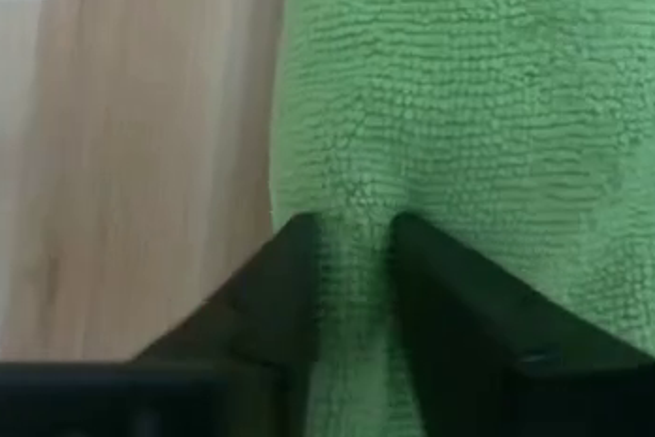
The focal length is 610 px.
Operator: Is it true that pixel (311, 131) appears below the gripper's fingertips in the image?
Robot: no
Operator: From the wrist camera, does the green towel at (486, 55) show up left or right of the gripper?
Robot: right
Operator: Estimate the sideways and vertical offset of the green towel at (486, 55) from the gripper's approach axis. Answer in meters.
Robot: 0.024 right and 0.030 up
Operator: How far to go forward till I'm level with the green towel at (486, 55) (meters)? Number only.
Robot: 0.013
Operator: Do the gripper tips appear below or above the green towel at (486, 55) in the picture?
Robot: below
